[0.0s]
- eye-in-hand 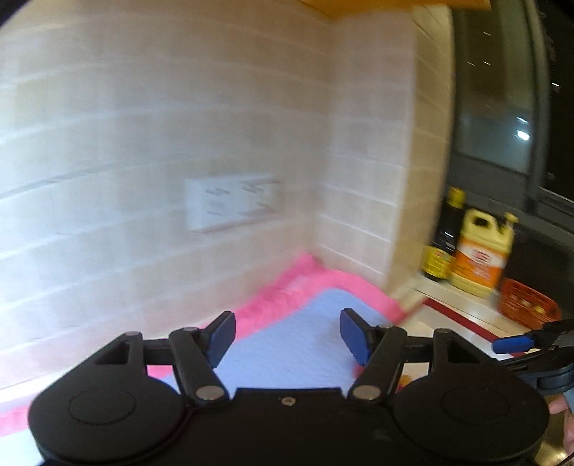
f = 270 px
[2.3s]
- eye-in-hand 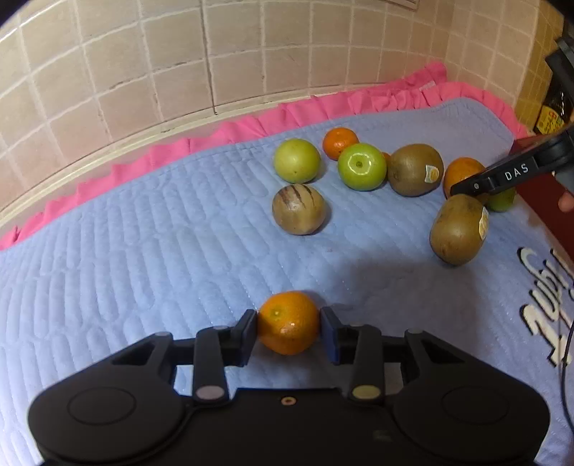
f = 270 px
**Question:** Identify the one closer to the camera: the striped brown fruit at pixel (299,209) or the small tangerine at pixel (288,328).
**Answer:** small tangerine

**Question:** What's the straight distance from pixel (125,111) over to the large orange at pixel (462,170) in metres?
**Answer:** 0.395

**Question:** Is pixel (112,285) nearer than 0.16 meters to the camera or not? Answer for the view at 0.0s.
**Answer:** nope

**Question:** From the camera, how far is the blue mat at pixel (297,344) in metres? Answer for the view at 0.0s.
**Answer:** 0.483

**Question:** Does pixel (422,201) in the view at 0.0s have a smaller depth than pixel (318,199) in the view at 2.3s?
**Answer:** nope

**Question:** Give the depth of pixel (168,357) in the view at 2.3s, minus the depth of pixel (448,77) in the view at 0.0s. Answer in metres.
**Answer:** -0.387

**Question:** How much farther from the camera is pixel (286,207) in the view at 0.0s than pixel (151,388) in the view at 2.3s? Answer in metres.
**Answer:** 0.488

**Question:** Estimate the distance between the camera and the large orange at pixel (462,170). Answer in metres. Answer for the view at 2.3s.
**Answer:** 0.222

